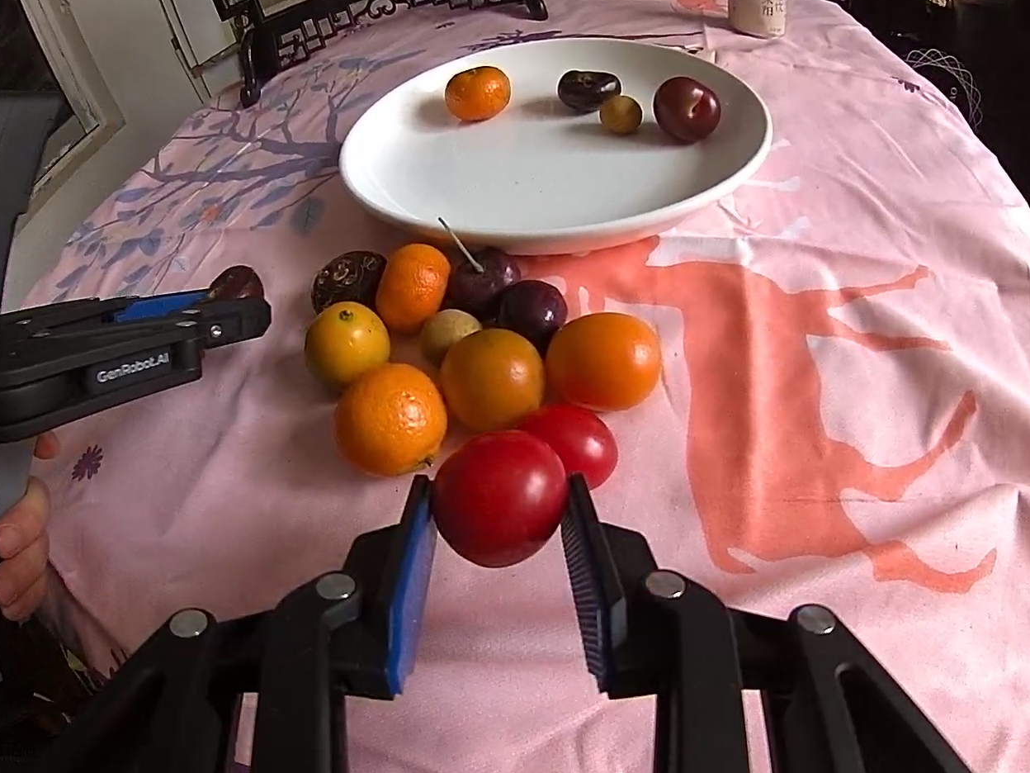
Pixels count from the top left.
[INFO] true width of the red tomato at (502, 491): 3.1 cm
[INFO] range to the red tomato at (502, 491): 10.3 cm
